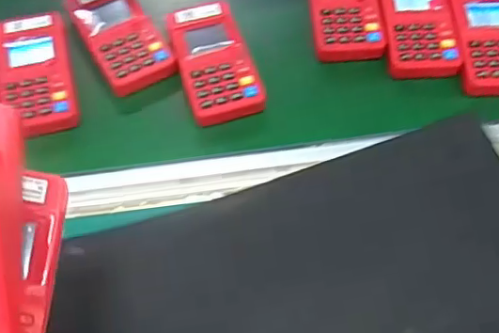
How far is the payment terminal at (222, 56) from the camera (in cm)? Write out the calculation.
Edge pixels: (200, 4), (233, 120)
True span ≈ 10.6 cm
Span in the image = √((233 - 200)² + (120 - 4)²) = 121 px
Focal length ≈ 550 px
Distance = focal length × true span / span in the image = 550 × 10.6 / 121 = 48.2 cm
